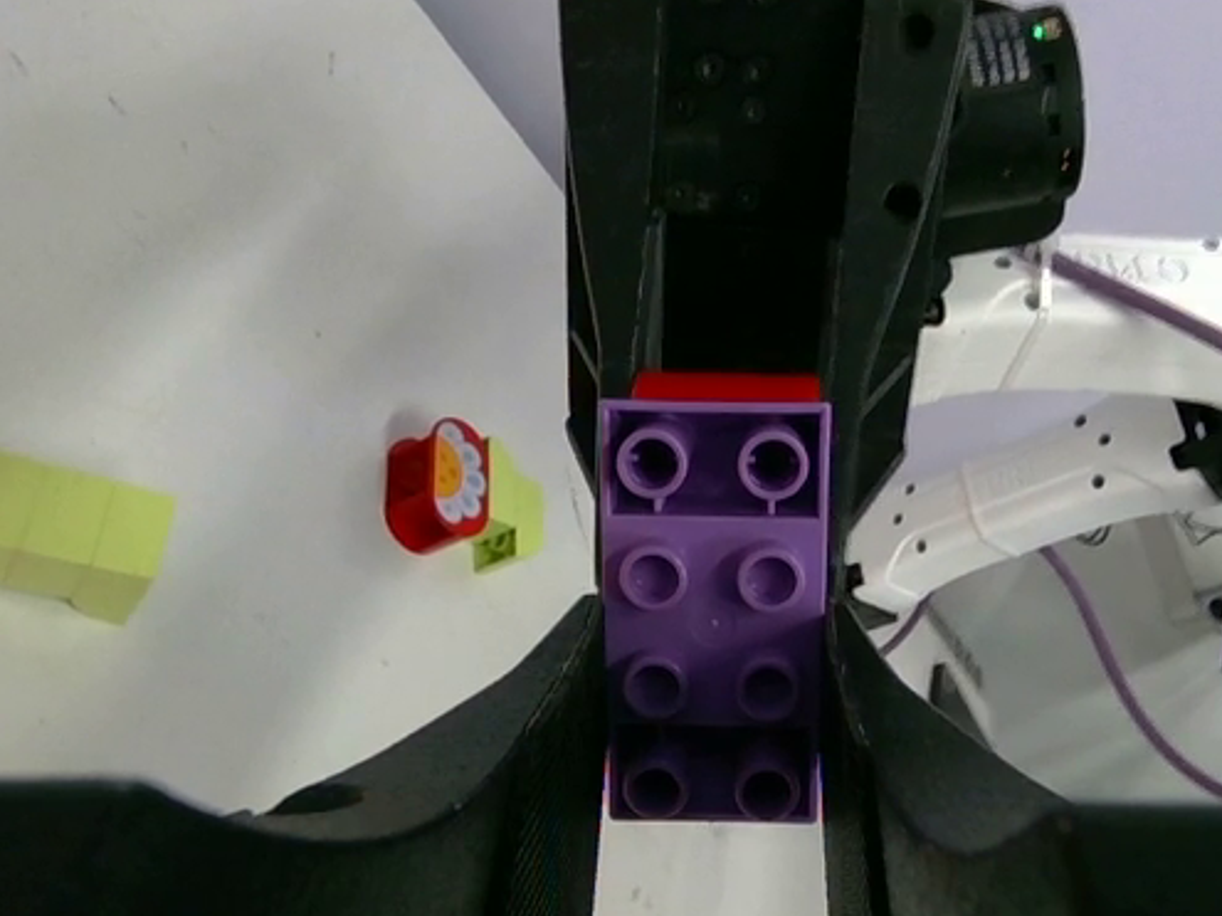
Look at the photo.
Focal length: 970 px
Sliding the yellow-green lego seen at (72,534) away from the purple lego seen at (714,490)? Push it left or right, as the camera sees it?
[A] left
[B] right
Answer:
A
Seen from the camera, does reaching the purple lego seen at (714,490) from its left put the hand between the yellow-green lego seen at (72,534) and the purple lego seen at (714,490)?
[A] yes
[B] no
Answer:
A
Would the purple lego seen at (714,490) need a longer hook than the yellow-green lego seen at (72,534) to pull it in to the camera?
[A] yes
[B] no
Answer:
B
